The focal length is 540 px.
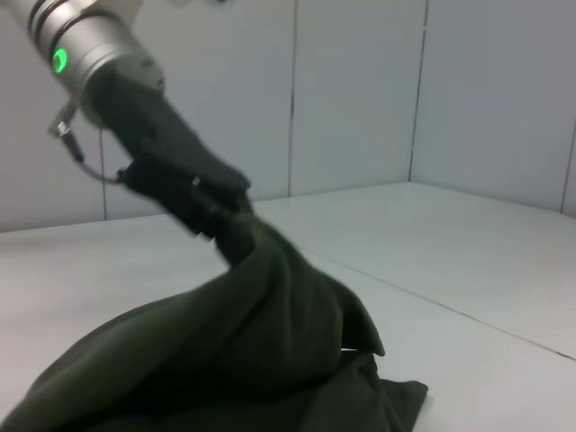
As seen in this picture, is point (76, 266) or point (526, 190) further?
point (526, 190)

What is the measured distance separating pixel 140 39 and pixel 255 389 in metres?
0.701

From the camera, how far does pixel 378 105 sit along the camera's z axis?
4.150 feet

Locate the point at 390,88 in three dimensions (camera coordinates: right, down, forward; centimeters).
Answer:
(22.6, -30.1, 127.4)

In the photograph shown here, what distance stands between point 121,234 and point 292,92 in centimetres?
45.0

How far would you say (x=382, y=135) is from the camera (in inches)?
51.17

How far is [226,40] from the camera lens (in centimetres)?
98.3

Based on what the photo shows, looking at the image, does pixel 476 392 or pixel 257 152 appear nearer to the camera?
pixel 476 392

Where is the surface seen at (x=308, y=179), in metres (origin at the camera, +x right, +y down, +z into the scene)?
(0.033, -0.084, 1.195)

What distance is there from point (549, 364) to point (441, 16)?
3.238ft

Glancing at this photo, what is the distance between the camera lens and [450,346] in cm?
54.1

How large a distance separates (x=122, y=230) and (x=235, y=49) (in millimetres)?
384

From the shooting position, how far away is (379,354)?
0.478 metres

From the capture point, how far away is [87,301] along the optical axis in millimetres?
621

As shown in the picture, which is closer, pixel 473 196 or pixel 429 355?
pixel 429 355

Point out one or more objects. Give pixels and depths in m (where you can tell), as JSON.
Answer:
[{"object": "shirt", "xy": [235, 361]}, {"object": "table", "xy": [468, 271], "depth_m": 0.762}]

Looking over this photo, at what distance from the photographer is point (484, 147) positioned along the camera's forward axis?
124.7 cm

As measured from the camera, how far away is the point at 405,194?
4.153ft
